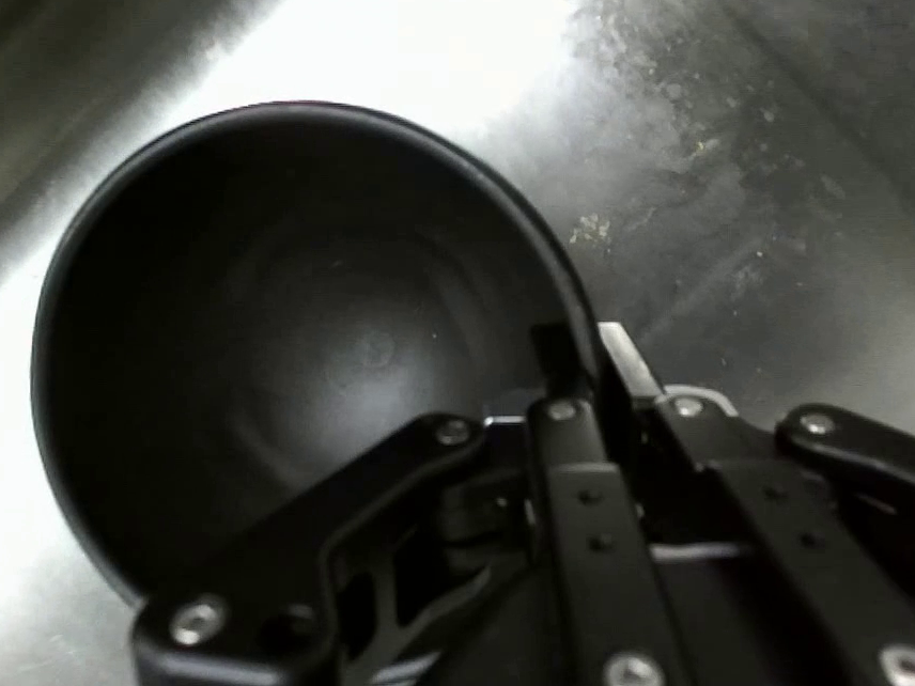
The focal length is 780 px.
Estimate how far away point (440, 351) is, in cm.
20.3
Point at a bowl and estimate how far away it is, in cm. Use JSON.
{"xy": [282, 344], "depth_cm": 20.5}
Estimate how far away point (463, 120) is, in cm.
21.6
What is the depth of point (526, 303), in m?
0.180
